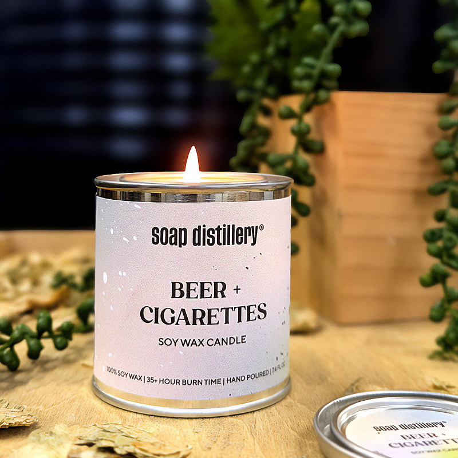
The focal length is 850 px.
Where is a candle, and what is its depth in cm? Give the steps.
Location: (191, 291)
Edge pixels: (189, 415), (196, 151)
Size in the image = √((196 - 189)² + (415 - 151)²) = 264 px
Physical size ≈ 10.1 cm
Depth = focal length · physical size / size in the image = 850 · 10.1 / 264 = 32.5 cm
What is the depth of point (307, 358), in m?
0.400
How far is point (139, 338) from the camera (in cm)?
32.8
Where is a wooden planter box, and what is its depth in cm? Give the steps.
Location: (367, 206)
Edge pixels: (358, 322), (375, 93)
Size in the image = √((375 - 358)² + (322 - 93)²) = 230 px
Physical size ≈ 12.2 cm
Depth = focal length · physical size / size in the image = 850 · 12.2 / 230 = 45.1 cm
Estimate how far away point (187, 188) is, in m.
0.318
